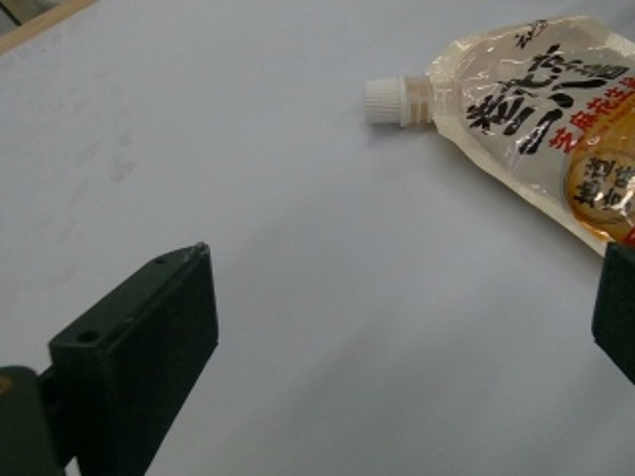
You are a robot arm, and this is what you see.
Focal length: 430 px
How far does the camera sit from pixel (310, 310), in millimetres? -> Around 149 mm.
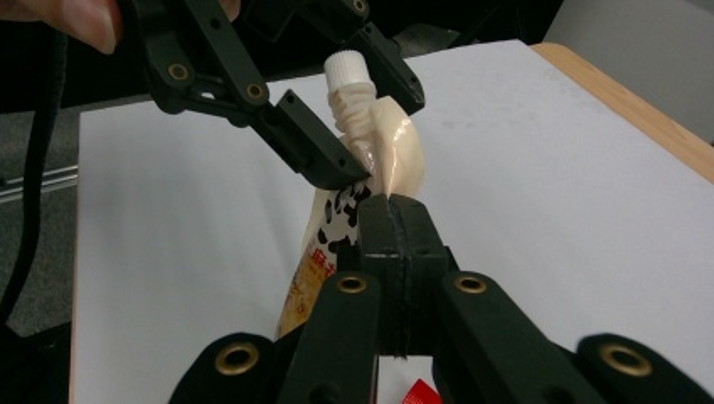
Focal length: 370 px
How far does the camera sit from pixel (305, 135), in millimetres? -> Around 125 mm.
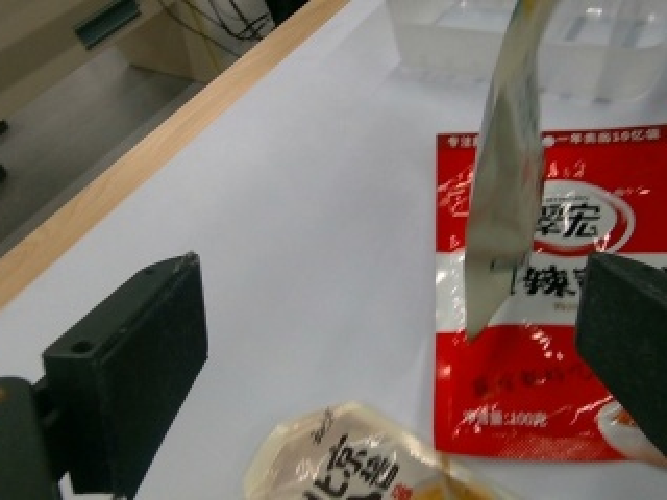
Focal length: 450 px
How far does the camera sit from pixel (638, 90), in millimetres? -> Around 333 mm.
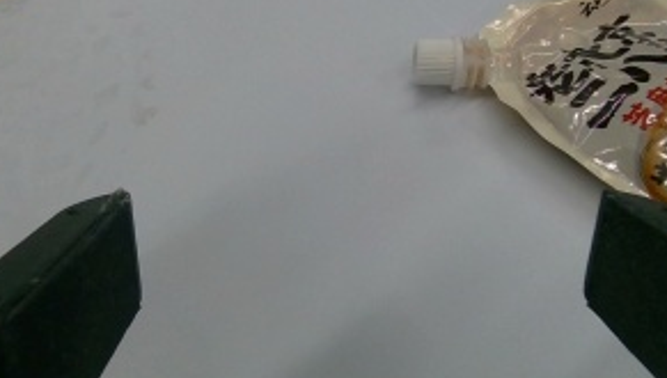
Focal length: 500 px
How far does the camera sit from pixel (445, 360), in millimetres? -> Around 141 mm.
